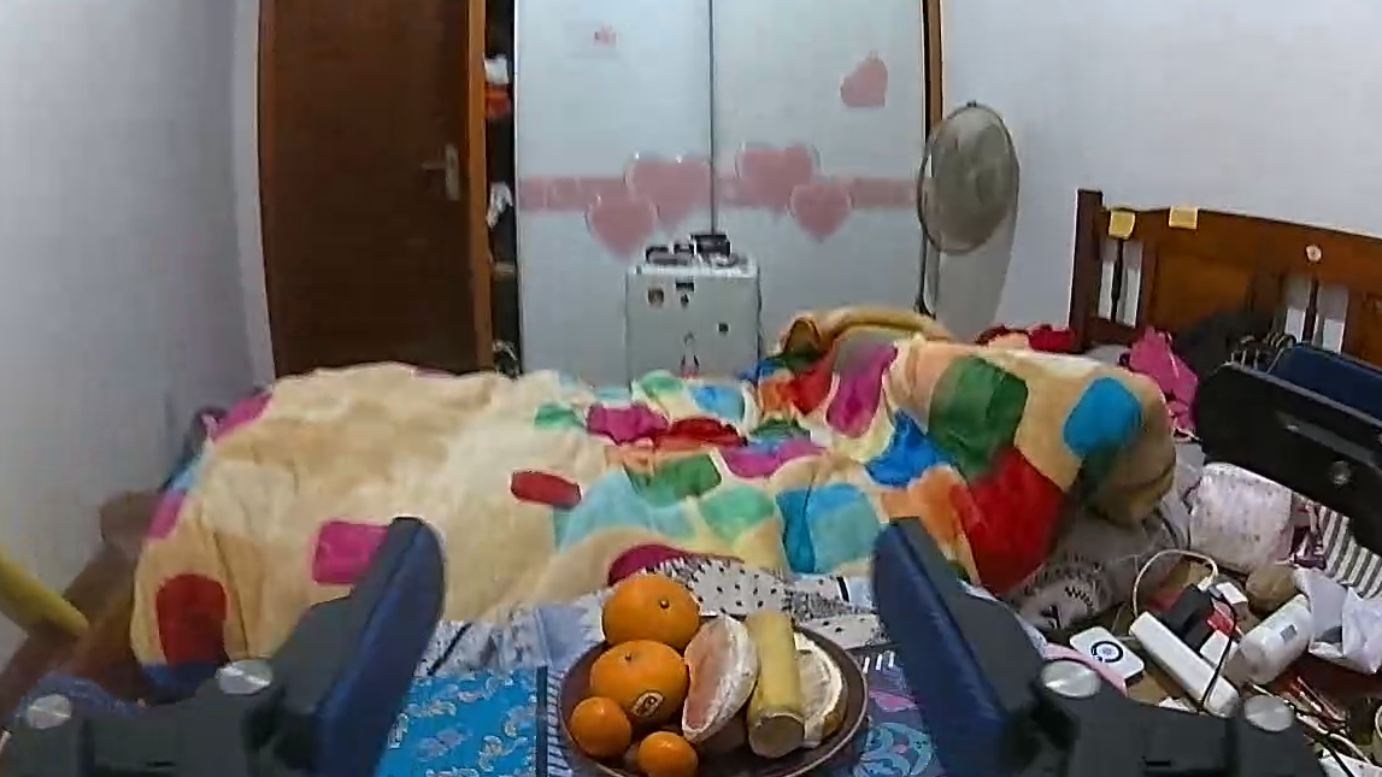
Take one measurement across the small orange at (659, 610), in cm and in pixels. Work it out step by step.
True size ≈ 6.6 cm
Edge pixels: (603, 605), (699, 615)
Apparent size = √((699 - 603)² + (615 - 605)²) = 97 px
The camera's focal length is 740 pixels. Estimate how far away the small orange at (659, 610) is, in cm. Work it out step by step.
Depth = focal length · true size / apparent size = 740 · 6.6 / 97 = 50.4 cm
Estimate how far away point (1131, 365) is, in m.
1.392
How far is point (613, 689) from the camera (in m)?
0.407
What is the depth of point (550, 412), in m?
1.101
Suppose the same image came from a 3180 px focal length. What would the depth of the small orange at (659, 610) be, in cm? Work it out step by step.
Depth = focal length · true size / apparent size = 3180 · 6.6 / 97 = 216.4 cm
